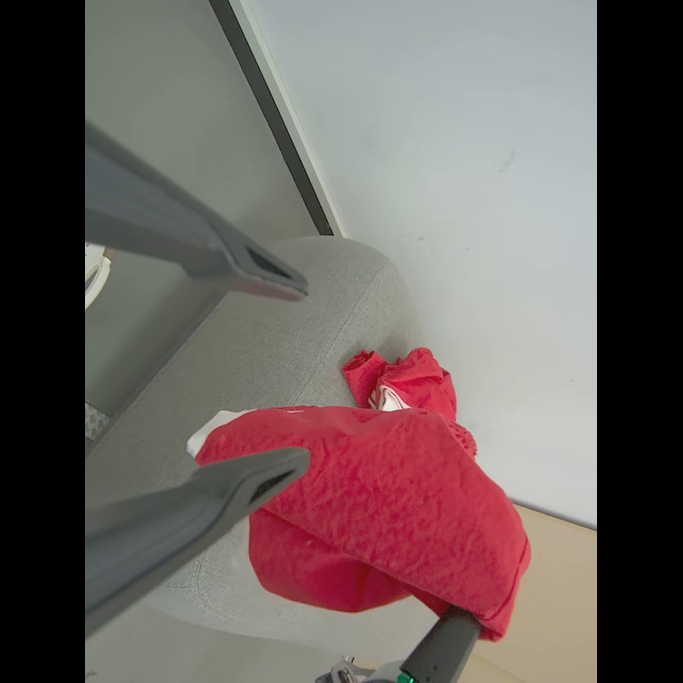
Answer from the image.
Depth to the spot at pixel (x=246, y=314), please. 0.52 metres
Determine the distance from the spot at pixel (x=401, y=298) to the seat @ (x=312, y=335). 0.18 metres
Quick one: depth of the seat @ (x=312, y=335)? 0.47 metres
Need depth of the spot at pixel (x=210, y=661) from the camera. 0.79 metres
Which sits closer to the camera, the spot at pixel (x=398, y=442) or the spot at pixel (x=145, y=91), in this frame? The spot at pixel (x=398, y=442)
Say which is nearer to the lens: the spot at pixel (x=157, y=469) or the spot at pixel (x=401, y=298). The spot at pixel (x=157, y=469)
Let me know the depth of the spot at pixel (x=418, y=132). 0.64 metres
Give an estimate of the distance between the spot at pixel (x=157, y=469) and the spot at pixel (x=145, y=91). 0.55 metres
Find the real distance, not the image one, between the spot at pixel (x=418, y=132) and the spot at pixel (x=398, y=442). 0.60 metres
